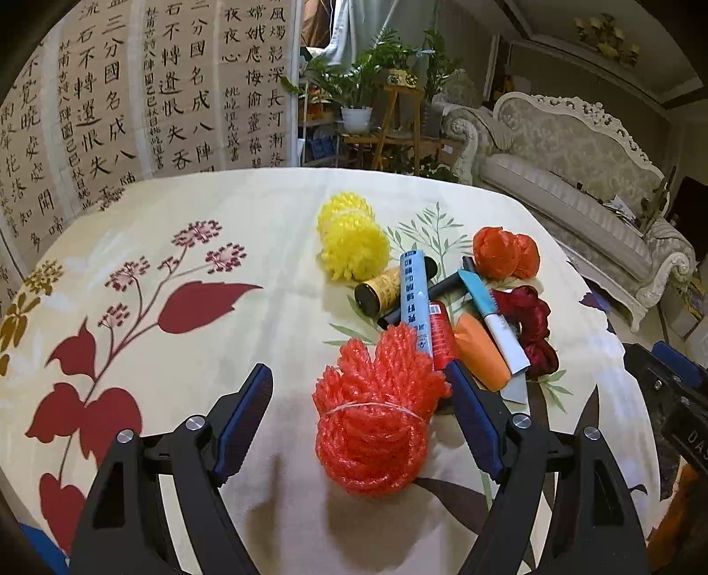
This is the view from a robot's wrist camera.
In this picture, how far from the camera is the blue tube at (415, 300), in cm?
16.4 cm
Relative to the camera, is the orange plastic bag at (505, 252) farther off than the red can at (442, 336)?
yes
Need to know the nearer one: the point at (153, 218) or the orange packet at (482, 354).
the orange packet at (482, 354)
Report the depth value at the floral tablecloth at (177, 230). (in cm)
25.0 cm
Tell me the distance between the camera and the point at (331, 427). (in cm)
9.6 cm
